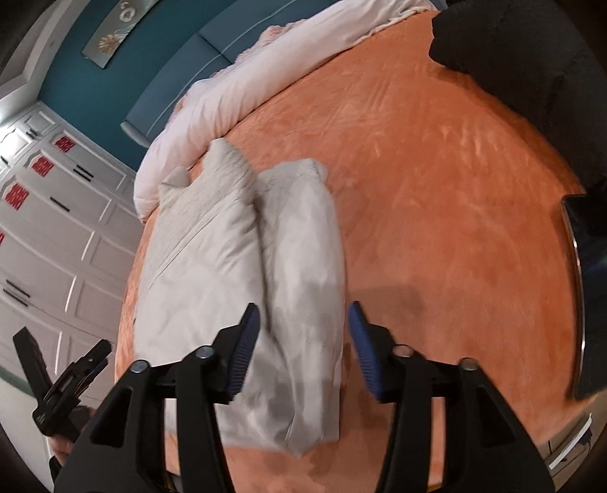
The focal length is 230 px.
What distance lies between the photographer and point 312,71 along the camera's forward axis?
2.108 feet

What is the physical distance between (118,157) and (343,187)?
8.067 ft

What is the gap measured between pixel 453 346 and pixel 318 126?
41.9cm

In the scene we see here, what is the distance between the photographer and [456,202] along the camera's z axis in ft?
0.624

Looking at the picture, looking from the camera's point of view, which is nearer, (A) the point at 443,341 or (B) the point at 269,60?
(A) the point at 443,341

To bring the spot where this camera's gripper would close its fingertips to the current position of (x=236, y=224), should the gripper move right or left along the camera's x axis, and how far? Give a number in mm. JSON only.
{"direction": "left", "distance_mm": 58}

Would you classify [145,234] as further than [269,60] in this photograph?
Yes

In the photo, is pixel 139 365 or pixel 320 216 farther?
pixel 320 216

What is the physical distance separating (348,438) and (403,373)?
14.7cm

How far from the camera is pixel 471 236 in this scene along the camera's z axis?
169 mm

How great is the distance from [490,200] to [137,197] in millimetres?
1380

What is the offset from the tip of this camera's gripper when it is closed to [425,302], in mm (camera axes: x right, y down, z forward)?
(101, 8, 44)

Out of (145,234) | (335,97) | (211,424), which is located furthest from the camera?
(145,234)

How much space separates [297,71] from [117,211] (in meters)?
1.807

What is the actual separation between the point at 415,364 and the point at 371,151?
0.289 meters

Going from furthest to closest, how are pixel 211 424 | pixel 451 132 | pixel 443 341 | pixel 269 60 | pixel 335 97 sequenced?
pixel 269 60
pixel 335 97
pixel 451 132
pixel 443 341
pixel 211 424

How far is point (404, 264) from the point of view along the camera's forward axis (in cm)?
20.1

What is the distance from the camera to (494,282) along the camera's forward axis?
0.141 m

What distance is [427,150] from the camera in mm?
235

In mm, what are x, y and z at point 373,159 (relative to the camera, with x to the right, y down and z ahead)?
(93, -117, 282)

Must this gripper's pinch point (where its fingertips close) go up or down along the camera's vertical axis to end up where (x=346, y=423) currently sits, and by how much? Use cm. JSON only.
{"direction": "down", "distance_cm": 11.2}

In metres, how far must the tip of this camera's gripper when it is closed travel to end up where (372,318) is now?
0.094

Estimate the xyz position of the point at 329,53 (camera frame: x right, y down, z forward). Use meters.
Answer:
(0.090, -0.675, 0.597)

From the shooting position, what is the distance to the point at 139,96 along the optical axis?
4.058ft

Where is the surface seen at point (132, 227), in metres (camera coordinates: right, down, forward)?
(-1.436, -0.183, 1.598)

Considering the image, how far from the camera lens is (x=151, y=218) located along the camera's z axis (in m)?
1.039

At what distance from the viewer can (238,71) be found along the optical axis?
0.667 metres
